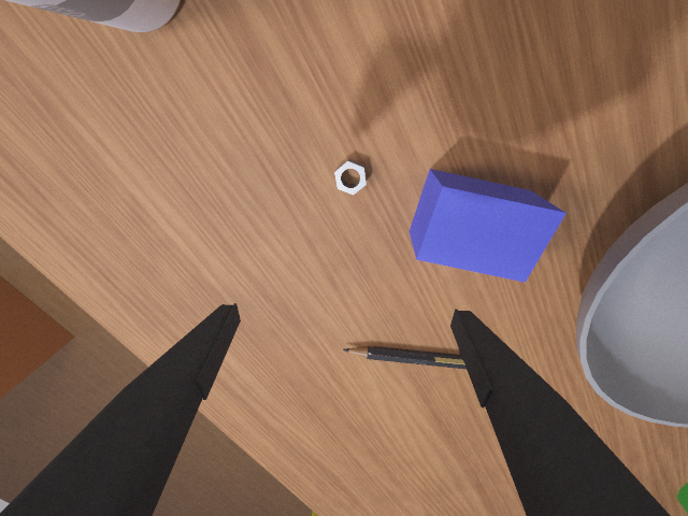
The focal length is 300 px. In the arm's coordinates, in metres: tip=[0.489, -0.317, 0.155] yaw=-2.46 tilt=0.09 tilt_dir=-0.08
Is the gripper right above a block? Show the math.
Block: pixel (482, 226)
Where the gripper would land: (357, 212)
Gap right in the image ≈ 0.060 m
Gap up in the image ≈ 0.009 m, ignoring height (the point only appears below the landing spot because of the viewpoint)
Image right, in the arm's axes = (cos(yaw), sin(yaw)) = (cos(-2.46), sin(-2.46)) = (-0.777, -0.630)
Image up, in the arm's axes = (-sin(yaw), cos(yaw)) = (0.630, -0.777)
Move = gap right × image right + gap up × image up = 0.060 × (-0.777, -0.630) + 0.009 × (0.630, -0.777) = (-0.041, -0.045) m
Goal = tip + move = (0.489, -0.317) + (-0.041, -0.045) = (0.448, -0.362) m
Distance to move = √((-0.041)² + (-0.045)²) = 0.061 m
Lined up (within 0.02 m)? 0.061 ≥ 0.02, so no
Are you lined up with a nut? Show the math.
Nut: pixel (350, 186)
Where the gripper would land: (357, 212)
Gap right in the image ≈ -0.004 m
Gap up in the image ≈ 0.017 m
Image right, in the arm's axes = (cos(yaw), sin(yaw)) = (cos(-2.46), sin(-2.46)) = (-0.777, -0.630)
Image up, in the arm's axes = (-sin(yaw), cos(yaw)) = (0.630, -0.777)
Move = gap right × image right + gap up × image up = -0.004 × (-0.777, -0.630) + 0.017 × (0.630, -0.777) = (0.014, -0.011) m
Goal = tip + move = (0.489, -0.317) + (0.014, -0.011) = (0.503, -0.328) m
Distance to move = √(0.014² + (-0.011)²) = 0.018 m
Lined up (within 0.02 m)? 0.018 < 0.02, so yes
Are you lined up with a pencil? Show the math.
Pencil: pixel (409, 356)
Where the gripper would land: (357, 212)
Gap right in the image ≈ 0.043 m
Gap up in the image ≈ -0.108 m
Image right, in the arm's axes = (cos(yaw), sin(yaw)) = (cos(-2.46), sin(-2.46)) = (-0.777, -0.630)
Image up, in the arm's axes = (-sin(yaw), cos(yaw)) = (0.630, -0.777)
Move = gap right × image right + gap up × image up = 0.043 × (-0.777, -0.630) + (-0.108) × (0.630, -0.777) = (-0.101, 0.057) m
Goal = tip + move = (0.489, -0.317) + (-0.101, 0.057) = (0.388, -0.260) m
Distance to move = √((-0.101)² + 0.057²) = 0.116 m
Lined up (within 0.02 m)? 0.116 ≥ 0.02, so no
